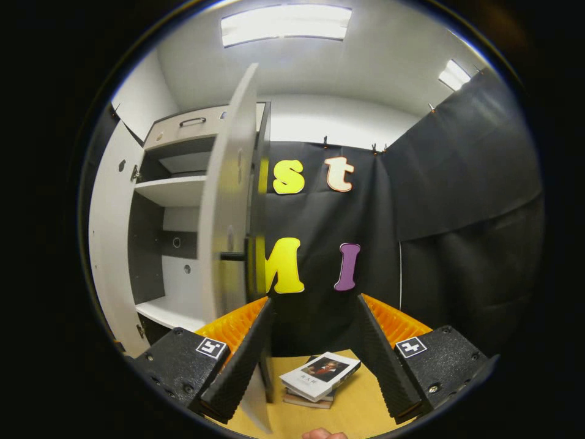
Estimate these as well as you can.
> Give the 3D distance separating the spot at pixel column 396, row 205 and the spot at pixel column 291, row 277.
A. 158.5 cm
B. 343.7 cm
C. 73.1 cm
C
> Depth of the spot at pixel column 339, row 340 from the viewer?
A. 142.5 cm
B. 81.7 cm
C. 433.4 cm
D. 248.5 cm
B
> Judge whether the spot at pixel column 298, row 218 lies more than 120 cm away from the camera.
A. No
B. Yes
A
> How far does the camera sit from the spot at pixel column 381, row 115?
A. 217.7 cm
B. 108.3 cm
B
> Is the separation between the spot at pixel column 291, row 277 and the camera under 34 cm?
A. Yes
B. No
B
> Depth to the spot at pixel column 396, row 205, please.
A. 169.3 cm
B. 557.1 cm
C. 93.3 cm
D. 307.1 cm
C
